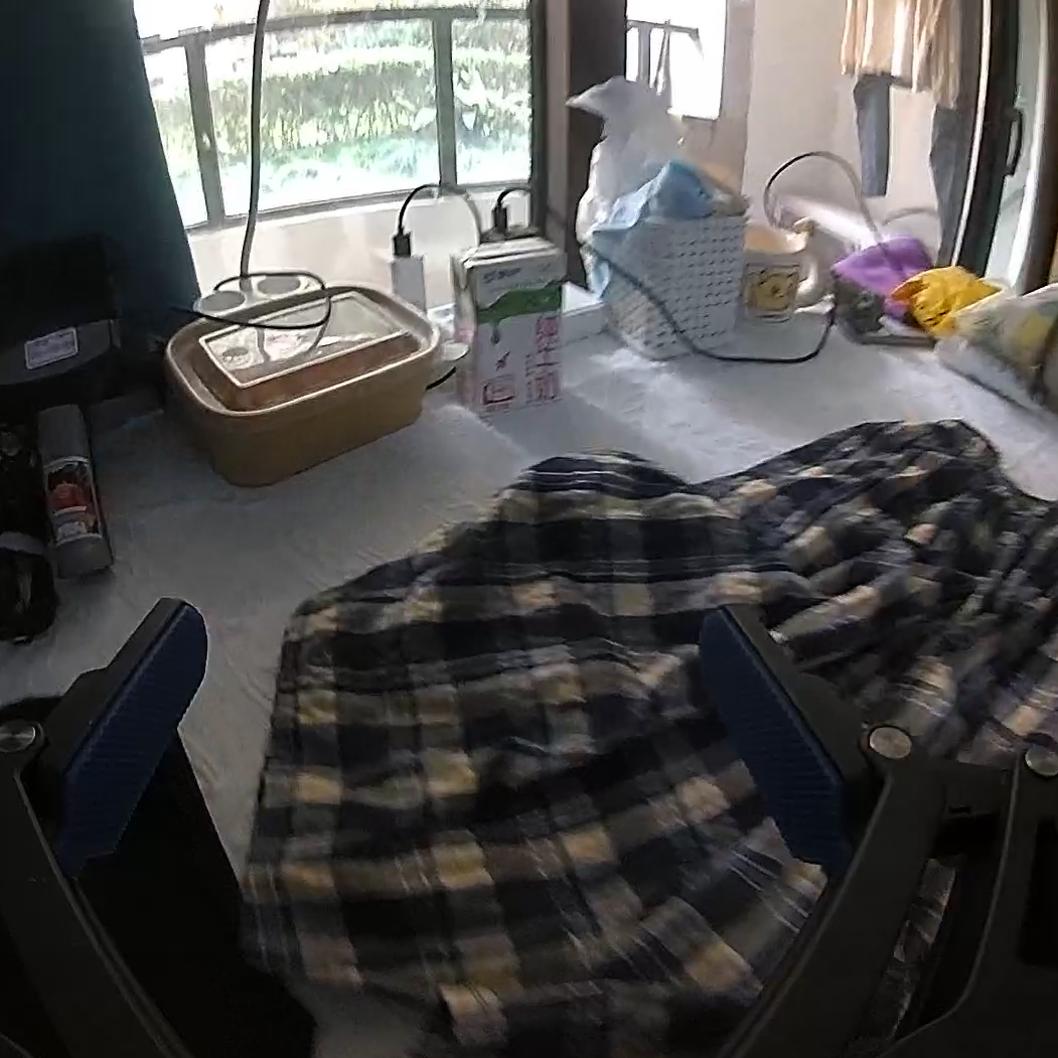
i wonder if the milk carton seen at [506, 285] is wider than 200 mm No.
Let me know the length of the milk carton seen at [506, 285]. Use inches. 4.4 in.
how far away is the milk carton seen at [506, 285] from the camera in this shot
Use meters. 0.367 m.
